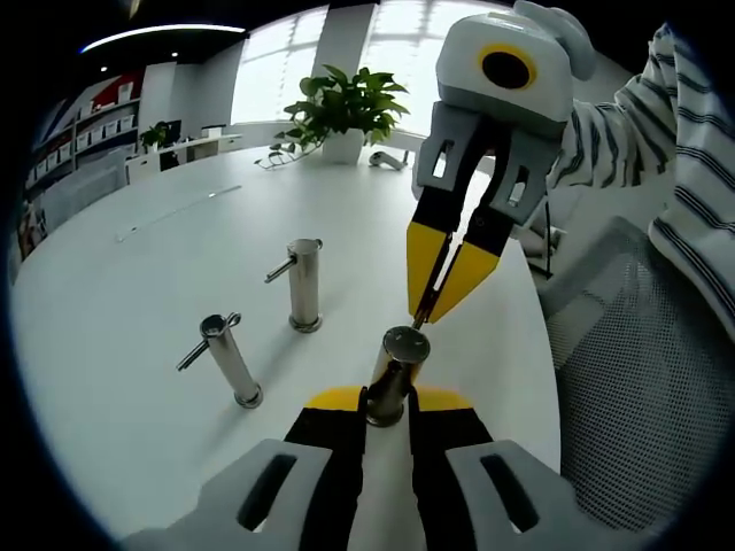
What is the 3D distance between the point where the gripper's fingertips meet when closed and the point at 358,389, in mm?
19

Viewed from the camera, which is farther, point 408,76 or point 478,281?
point 408,76

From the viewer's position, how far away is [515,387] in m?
0.153

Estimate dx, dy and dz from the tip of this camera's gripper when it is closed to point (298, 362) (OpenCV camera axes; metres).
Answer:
(-0.059, -0.005, 0.030)

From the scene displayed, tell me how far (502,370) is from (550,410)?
5.6 centimetres

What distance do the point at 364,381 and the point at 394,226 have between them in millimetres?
254

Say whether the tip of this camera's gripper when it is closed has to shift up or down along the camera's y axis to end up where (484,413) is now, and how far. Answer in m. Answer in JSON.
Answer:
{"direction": "down", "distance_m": 0.030}

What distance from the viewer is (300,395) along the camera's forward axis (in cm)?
12.7

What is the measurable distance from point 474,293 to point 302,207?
0.933 ft

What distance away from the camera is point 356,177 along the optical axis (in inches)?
23.25

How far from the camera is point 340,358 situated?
0.509 ft

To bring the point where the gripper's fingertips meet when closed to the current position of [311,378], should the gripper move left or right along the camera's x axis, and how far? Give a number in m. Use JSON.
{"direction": "left", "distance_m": 0.048}

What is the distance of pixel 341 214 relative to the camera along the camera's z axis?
1.181 feet

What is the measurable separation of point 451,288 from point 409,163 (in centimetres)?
105.6

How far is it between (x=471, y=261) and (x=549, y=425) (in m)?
0.142

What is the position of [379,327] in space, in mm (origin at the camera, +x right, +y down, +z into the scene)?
(-3, 37, 185)

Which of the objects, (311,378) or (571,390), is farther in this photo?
(571,390)

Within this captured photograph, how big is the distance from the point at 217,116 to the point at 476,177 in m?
4.420

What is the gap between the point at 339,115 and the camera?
60.0 centimetres

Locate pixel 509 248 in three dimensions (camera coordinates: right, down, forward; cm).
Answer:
(21.9, -5.5, 38.3)

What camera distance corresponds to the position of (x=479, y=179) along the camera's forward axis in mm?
1112

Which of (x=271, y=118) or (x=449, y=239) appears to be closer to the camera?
(x=449, y=239)

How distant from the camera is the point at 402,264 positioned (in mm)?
268

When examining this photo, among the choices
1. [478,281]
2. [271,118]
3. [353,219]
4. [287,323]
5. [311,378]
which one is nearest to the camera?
[478,281]

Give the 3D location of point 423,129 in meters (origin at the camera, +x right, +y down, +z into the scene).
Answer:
(0.382, -1.467, 2.013)

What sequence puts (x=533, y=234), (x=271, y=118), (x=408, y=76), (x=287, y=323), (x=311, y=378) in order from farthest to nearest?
1. (x=271, y=118)
2. (x=408, y=76)
3. (x=533, y=234)
4. (x=287, y=323)
5. (x=311, y=378)

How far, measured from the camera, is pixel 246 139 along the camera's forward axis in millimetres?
2792
